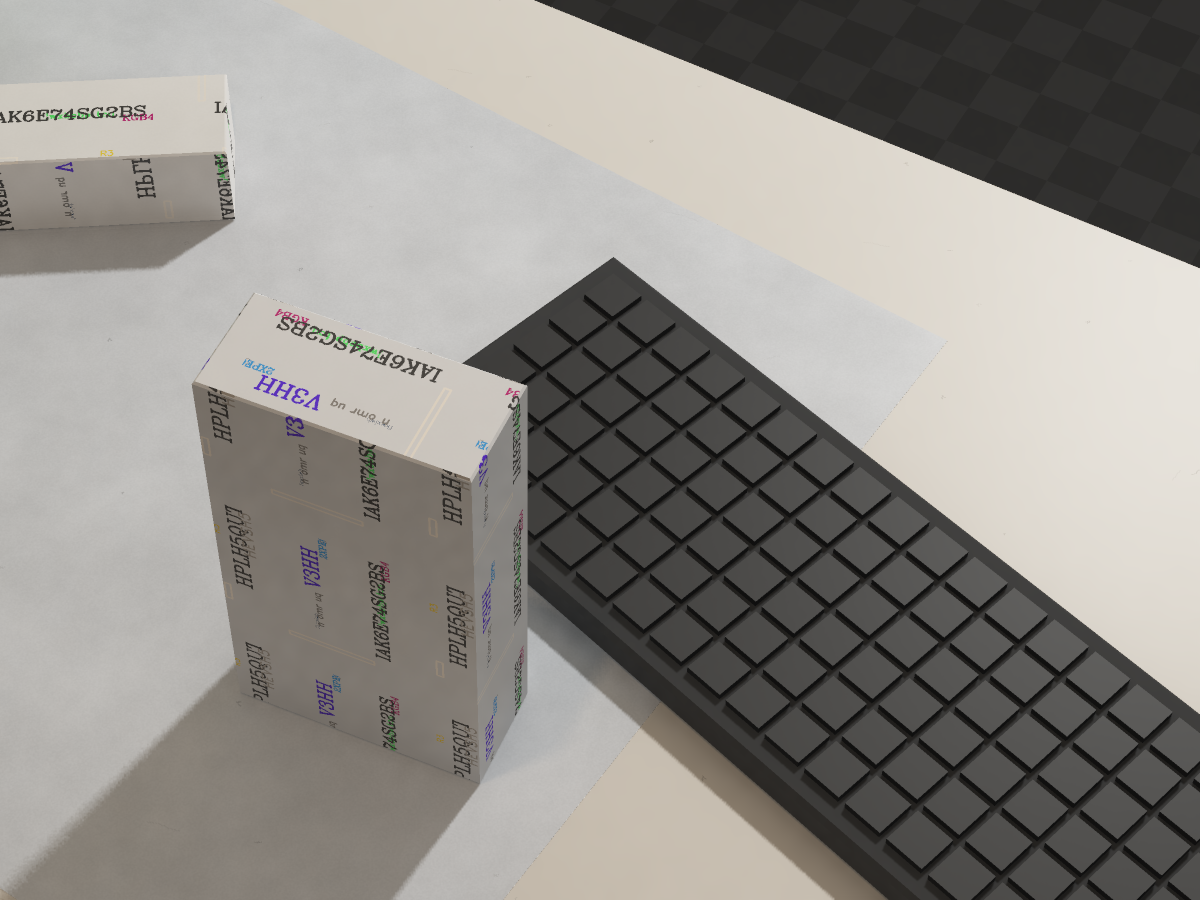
How far back from the lens is the box at (370, 532)? Report lengths in m. Reply in plain English.
0.827 m or so.
What's the depth of the keyboard at (836, 622) in this frame? Report lengths in m. Reply in plain English.
The camera is 0.945 m from the keyboard at (836, 622).
If you stretched a string from the box at (370, 532) straight to the keyboard at (836, 622), how long would it be? Report lengths in m. Reply in plain English.
Around 0.200 m, point to point.
Guess how far point (617, 482) is from the lens. Report lengths in m. Reply in plain English.
It's roughly 0.983 m from the lens.
At what distance from the camera does point (961, 531) appear? Report lengths in m. Reply in plain English.
Its depth is about 0.976 m.
how far is point (617, 482) from point (992, 829) in real life
Report lengths in m. Reply in plain English.
The distance is about 0.194 m.
Compare the depth of point (1057, 1) and point (992, 829); which is closer to the camera? Reply in plain English.
Point (992, 829) is closer.
